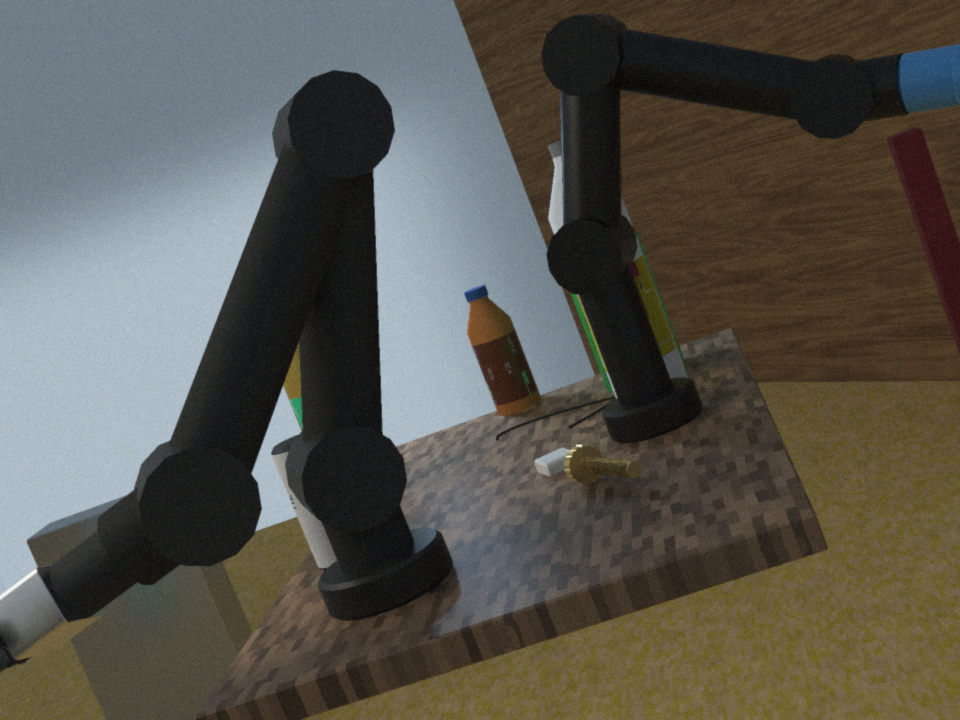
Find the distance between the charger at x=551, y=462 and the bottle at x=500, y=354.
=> 0.41 m
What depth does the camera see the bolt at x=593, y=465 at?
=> Looks like 1.28 m.
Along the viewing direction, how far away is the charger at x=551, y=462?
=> Looks like 1.39 m.
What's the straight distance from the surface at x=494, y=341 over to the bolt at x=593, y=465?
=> Around 0.52 m, point to point.
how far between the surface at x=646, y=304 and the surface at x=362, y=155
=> 0.52 m or so.
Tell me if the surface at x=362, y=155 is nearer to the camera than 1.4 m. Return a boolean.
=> True
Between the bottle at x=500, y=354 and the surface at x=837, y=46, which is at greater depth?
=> It's the surface at x=837, y=46.
